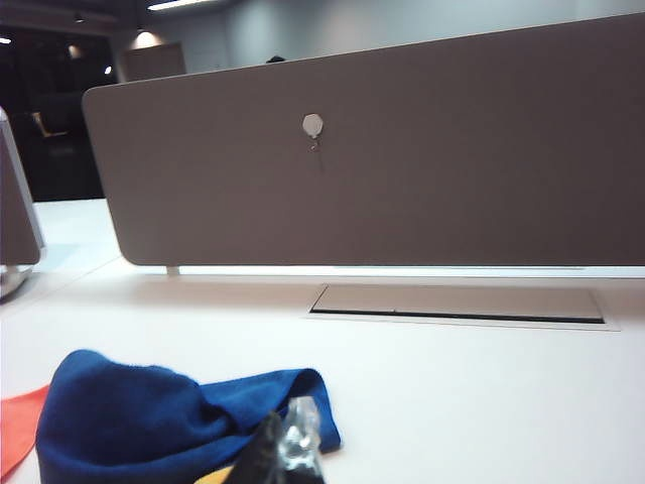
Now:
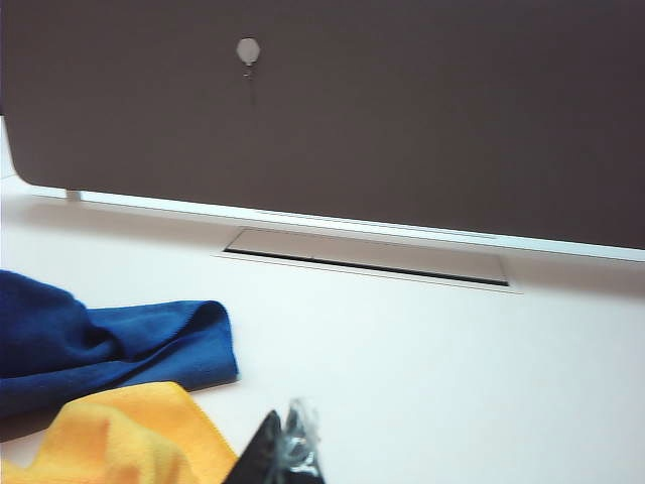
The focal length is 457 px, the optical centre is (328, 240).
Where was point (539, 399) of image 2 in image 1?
out of view
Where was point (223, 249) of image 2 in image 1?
[309, 310]
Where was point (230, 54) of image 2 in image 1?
[296, 131]
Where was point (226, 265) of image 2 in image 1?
[315, 327]
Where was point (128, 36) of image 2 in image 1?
[208, 129]
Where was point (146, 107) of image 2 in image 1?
[229, 187]
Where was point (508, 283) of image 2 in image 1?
[604, 320]
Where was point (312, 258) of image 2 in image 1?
[395, 311]
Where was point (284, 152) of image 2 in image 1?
[356, 211]
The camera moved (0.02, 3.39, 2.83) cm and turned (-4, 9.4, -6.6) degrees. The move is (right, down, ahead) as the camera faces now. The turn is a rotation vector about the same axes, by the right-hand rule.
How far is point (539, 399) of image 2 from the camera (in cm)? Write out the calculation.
In image 1: out of view, so can't triangulate
Depth by eye ~ 37.8 cm
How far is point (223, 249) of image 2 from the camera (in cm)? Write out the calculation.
In image 1: (309, 310)
Lens distortion: small
Without the rotation = (309, 310) rotated by (4, -9.4, 6.6) degrees = (227, 272)
Parallax in y = 272 - 249 = 23 px
Pixels from centre = 272 - 240 = 32 px
Depth = (focal length * move down - pixels from centre * move ahead) / parallax = (457 * 3.39 - 32 * 2.83) / 23 = (1549.23 - 90.56) / 23 = 1458.67 / 23 = 63.4 cm
